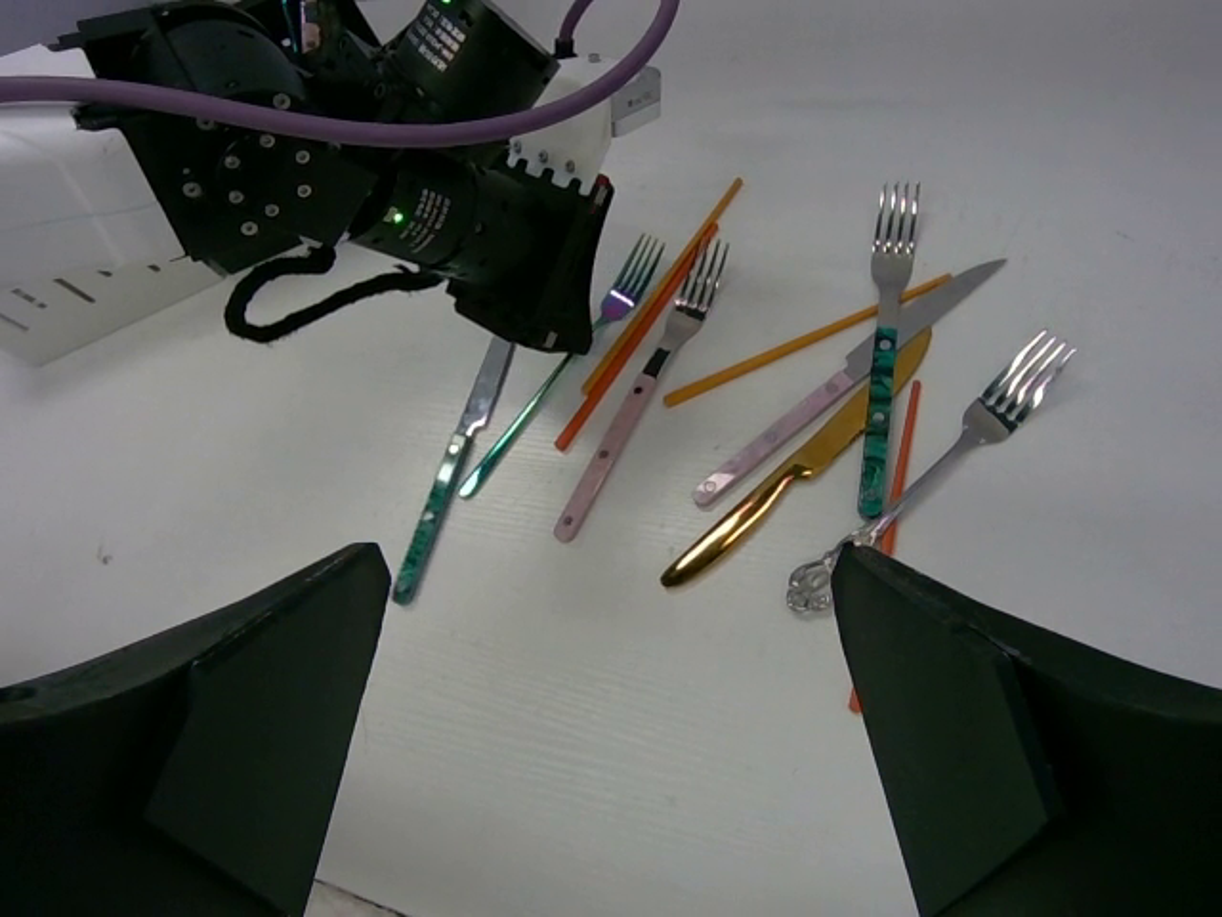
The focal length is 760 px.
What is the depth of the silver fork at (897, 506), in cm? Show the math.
Physical size ≈ 21.1 cm
Edge pixels: (792, 609), (1066, 343)
Size in pixels = sqrt((1066 - 792)^2 + (609 - 343)^2) = 382 px
Depth = focal length * physical size / size in pixels = 760 * 21.1 / 382 = 42.0 cm
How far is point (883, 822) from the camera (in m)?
0.350
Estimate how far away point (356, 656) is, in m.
0.134
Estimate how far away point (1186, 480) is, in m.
0.370
